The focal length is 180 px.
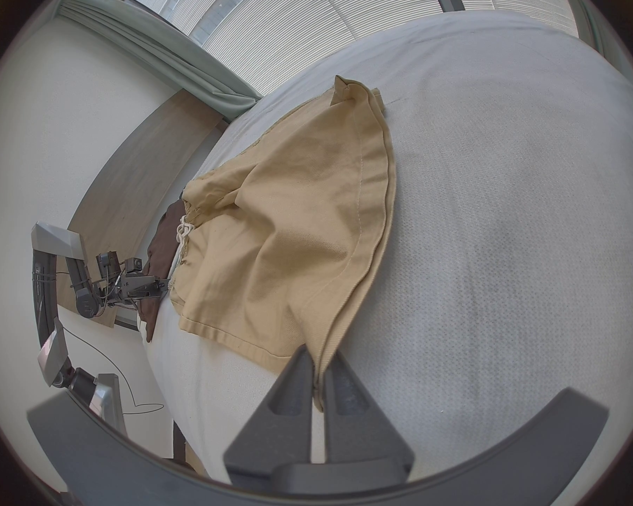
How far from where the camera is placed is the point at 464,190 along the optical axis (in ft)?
0.284

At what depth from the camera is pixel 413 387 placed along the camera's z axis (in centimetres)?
6.8

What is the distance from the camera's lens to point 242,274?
15.9 cm

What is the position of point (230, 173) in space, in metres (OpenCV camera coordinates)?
(-0.113, -0.104, 0.213)

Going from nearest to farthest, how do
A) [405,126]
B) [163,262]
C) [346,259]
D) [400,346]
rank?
1. [400,346]
2. [346,259]
3. [405,126]
4. [163,262]

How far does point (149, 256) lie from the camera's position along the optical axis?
0.453m

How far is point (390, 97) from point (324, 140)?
127 millimetres

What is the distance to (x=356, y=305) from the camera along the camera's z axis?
0.284 ft

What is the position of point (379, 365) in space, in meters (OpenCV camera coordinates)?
(0.033, 0.058, 0.082)

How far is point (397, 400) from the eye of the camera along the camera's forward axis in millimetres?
69

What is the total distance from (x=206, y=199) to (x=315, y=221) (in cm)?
22.6

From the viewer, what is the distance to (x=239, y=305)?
0.500ft

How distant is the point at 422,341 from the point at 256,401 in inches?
5.00

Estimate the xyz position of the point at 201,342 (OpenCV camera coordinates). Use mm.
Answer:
(-141, 111, 186)

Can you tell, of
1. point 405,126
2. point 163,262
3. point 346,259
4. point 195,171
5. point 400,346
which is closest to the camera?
point 400,346

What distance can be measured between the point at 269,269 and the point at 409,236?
98mm

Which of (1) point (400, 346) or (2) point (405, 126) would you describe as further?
(2) point (405, 126)

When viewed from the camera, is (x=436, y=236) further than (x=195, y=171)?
No

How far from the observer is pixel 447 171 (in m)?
0.097

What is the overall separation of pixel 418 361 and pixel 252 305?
0.396 feet

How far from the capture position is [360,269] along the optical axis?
97 millimetres

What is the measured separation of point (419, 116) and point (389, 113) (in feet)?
0.121

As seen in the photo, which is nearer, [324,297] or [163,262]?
[324,297]
